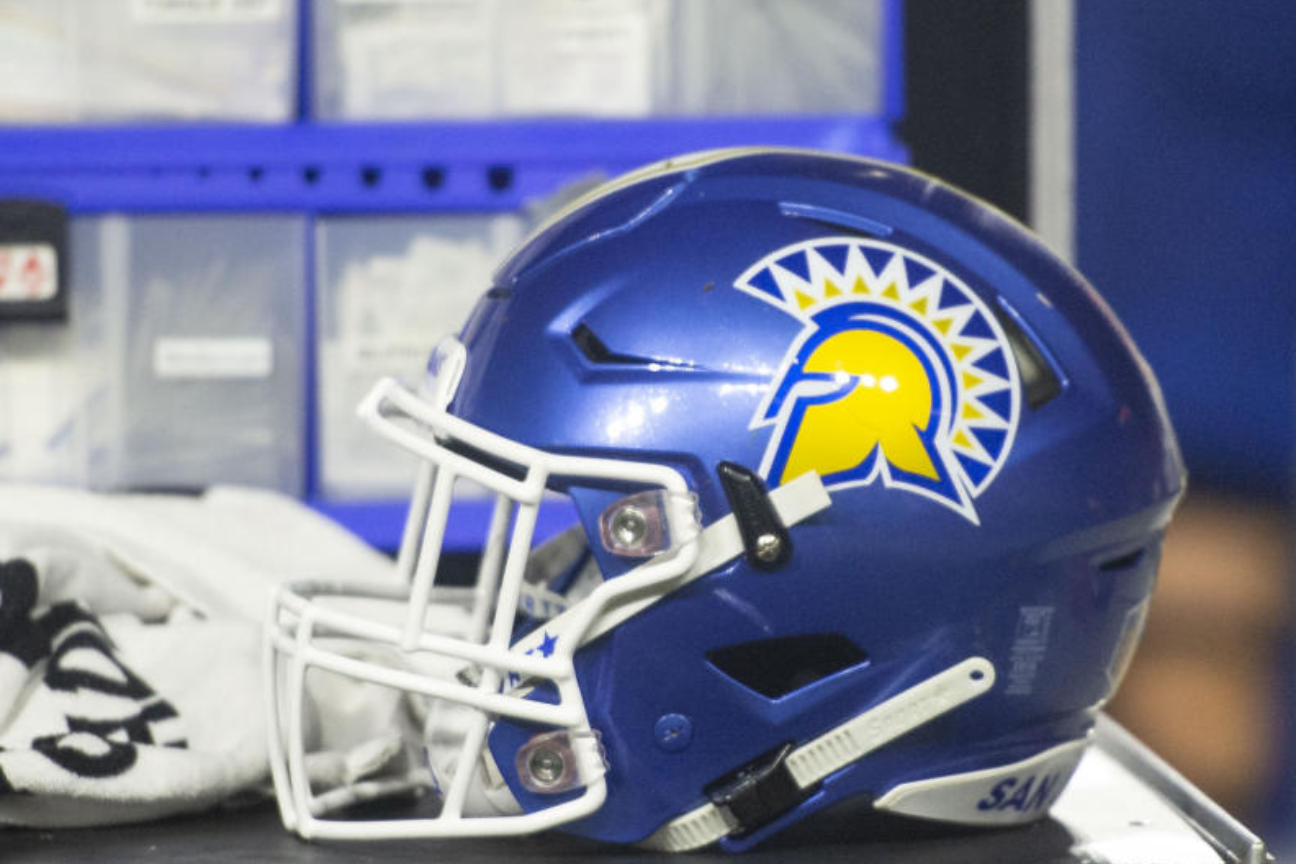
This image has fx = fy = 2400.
- At what distance from the camera does the blue football helmet appear? Roughly is fine.
- 34 inches
- Depth to the chin strap buckle at (760,791), please. Roughly is fine.
- 34 inches
- Depth to point (588,355), please. Roughly is fine.
- 35 inches
- How much distance separates the camera from the chin strap at (819,758)? Roughly is fine.
- 34 inches
- From where this photo was taken, how far away is point (832,612)? Roughly is fine.
- 34 inches
- How far from the camera would you say point (768,531) is? Roughly is fine.
- 34 inches
